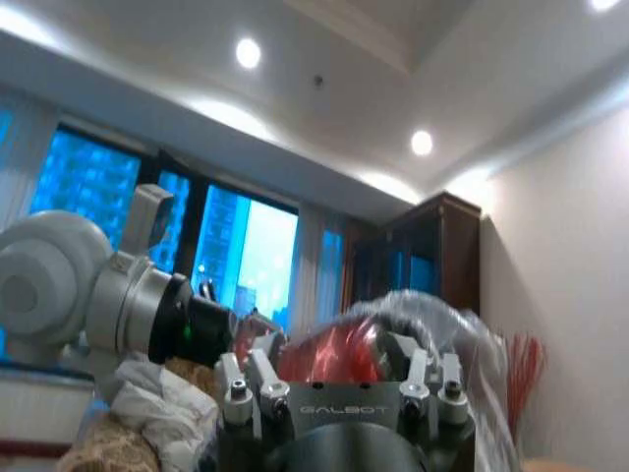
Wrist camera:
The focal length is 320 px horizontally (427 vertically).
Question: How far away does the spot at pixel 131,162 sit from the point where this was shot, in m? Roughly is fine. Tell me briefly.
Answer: The spot at pixel 131,162 sits about 2.8 metres away.

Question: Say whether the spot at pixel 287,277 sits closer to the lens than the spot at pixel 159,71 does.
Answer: no

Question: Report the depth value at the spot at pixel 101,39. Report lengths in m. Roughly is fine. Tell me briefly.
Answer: It's 2.1 metres away.

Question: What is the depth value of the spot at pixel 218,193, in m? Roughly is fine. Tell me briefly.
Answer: Depth: 3.1 metres.

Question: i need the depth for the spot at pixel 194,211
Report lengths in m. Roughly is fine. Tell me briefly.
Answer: Estimated at 2.9 metres.

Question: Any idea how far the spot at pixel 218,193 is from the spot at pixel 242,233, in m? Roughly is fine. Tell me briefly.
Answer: I get 0.4 metres.

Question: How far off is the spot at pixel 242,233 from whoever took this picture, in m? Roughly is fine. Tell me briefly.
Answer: The camera is 3.1 metres from the spot at pixel 242,233.

